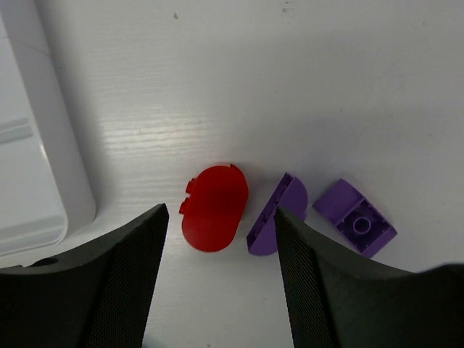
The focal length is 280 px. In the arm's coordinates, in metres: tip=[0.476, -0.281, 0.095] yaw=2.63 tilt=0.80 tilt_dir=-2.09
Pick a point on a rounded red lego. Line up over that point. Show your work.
Rounded red lego: pixel (213, 209)
Spot straight below the gripper: (222, 197)
Gap right in the picture ≈ -0.005 m
Gap up in the picture ≈ -0.009 m
Picture right, in the arm's axes = (cos(yaw), sin(yaw)) = (cos(2.63), sin(2.63)) = (-0.872, 0.490)
Picture up, in the arm's axes = (-sin(yaw), cos(yaw)) = (-0.490, -0.872)
Move = gap right × picture right + gap up × picture up = -0.005 × (-0.872, 0.490) + (-0.009) × (-0.490, -0.872) = (0.009, 0.005) m
Target = tip + move = (0.476, -0.281) + (0.009, 0.005) = (0.485, -0.276) m
Length of the move = √(0.009² + 0.005²) = 0.010 m
Lined up to begin with (within 0.02 m)? 0.010 < 0.02, so yes
